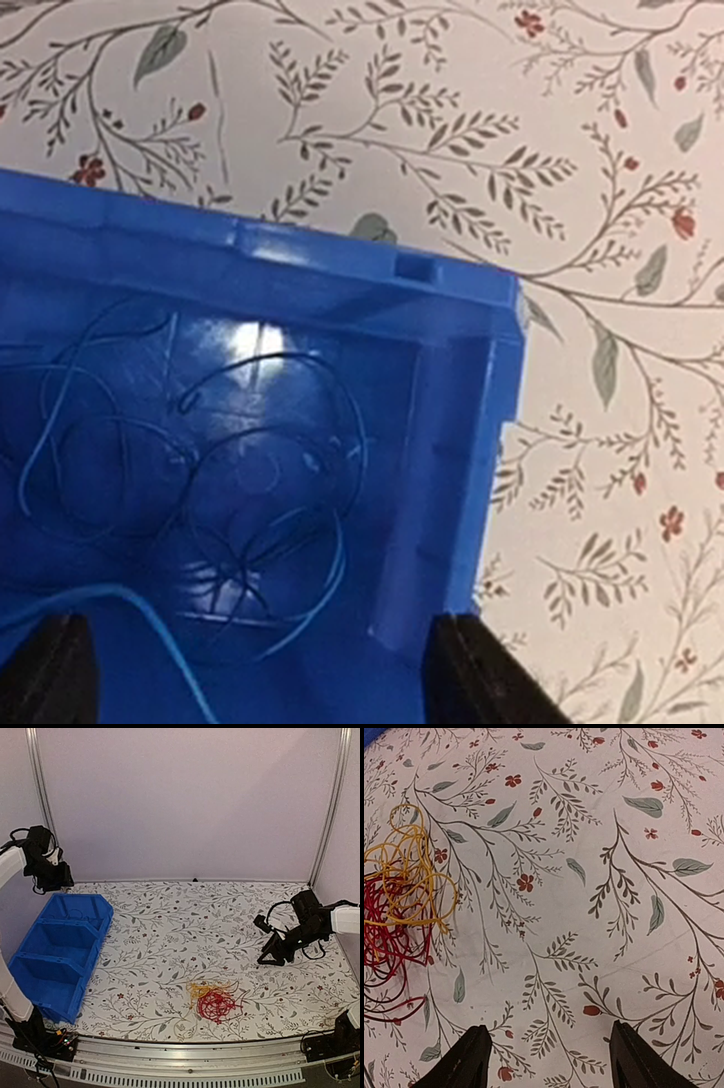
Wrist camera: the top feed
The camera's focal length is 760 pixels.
I want to know the distance between the gripper fingertips and the bin @ <154, 228>. Answer in inches. Roughly is fine. Number only.
5
